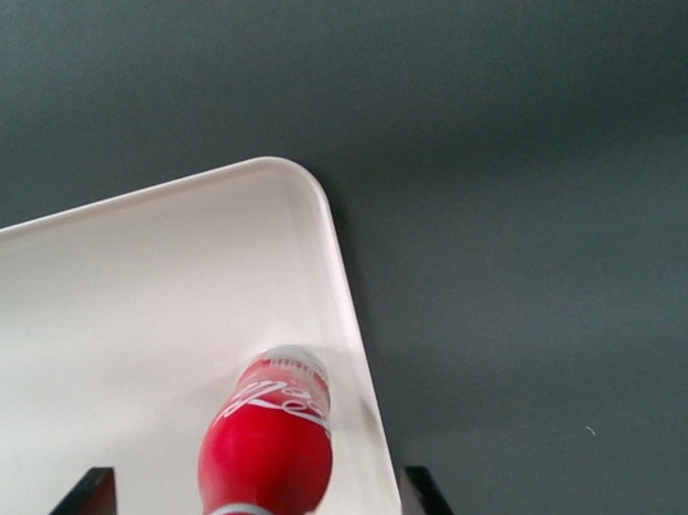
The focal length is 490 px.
How much left-right adjustment before the fingers are lined up with the red coke bottle? (in metres)
=> Right: 0.004 m.
Distance of the red coke bottle from the lens? (in metres)
=> 0.142 m.
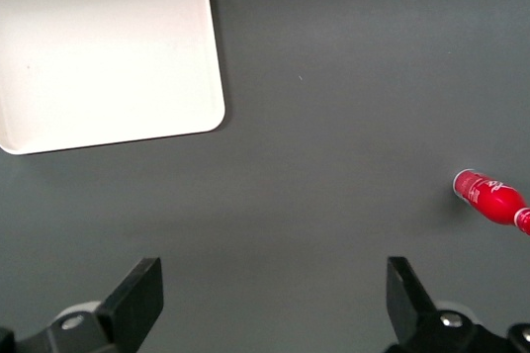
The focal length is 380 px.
How much left-right adjustment before the fingers are lined up with the bottle? (in metres)
=> Right: 0.261 m.
Distance of the bottle from the lens? (in metres)
=> 0.466 m.
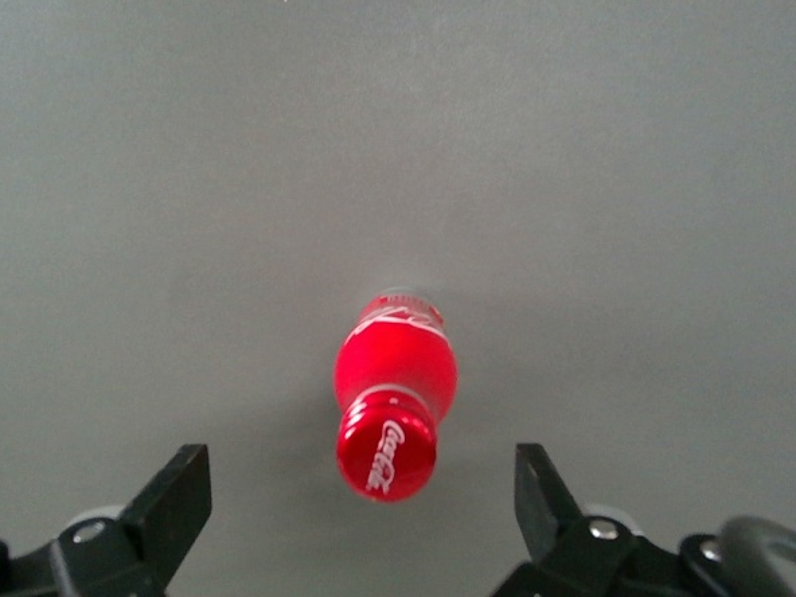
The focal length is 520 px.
How much left-right adjustment before the fingers are lined up with the coke bottle at pixel column 394, row 383? (in metres)
=> Right: 0.011 m.
Distance of the coke bottle at pixel column 394, row 383 from the lens? (in metres)
=> 0.147 m.
